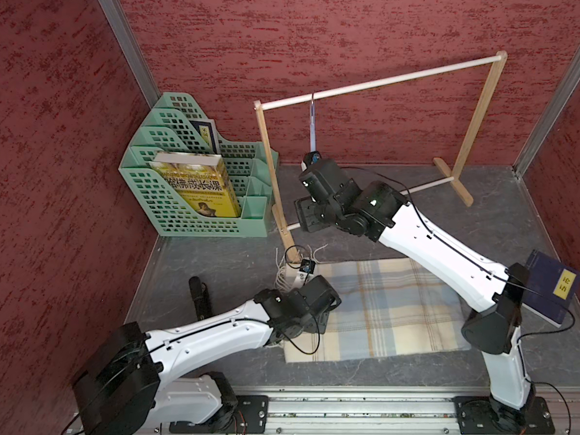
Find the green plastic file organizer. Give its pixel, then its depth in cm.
(186, 179), 89.6 cm
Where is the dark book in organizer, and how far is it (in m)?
(206, 129), 1.104 m
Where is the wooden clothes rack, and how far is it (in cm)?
(457, 180), 117.9 cm
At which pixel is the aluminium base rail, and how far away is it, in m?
(295, 416), 0.769 m
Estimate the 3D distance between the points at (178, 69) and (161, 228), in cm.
45.4
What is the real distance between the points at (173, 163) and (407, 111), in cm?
68.7
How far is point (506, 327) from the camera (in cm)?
53.5
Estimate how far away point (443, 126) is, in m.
1.14
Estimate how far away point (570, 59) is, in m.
0.96
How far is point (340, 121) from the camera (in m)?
1.12
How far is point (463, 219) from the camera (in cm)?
110.7
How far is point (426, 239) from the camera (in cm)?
50.4
